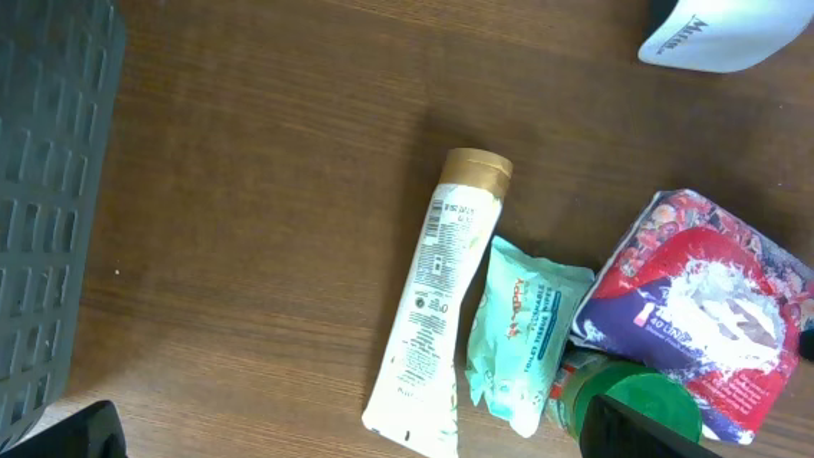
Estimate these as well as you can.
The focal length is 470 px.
Input: How far the fingers are from the white barcode scanner? Answer in millimetres.
Output: About 386 millimetres straight-line.
